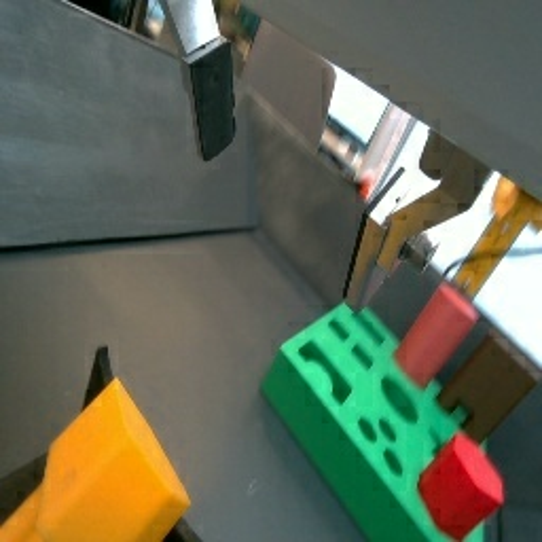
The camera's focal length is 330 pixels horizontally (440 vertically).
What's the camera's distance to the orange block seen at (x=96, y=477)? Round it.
13 cm
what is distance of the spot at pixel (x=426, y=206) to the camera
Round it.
9 cm
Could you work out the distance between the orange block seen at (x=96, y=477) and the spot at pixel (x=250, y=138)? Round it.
58 cm
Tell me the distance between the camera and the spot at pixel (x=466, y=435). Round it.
42 cm
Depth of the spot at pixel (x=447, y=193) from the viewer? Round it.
8 cm
